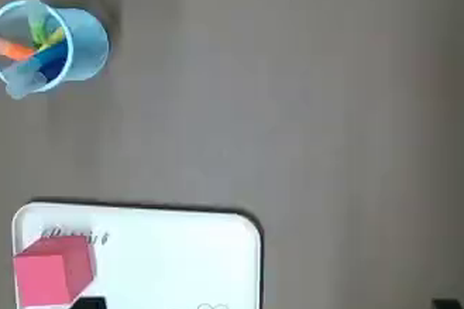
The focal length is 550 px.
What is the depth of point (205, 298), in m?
0.676
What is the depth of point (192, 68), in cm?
62.5
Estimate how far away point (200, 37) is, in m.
0.618
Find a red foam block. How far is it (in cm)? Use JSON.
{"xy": [52, 270], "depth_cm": 61.0}
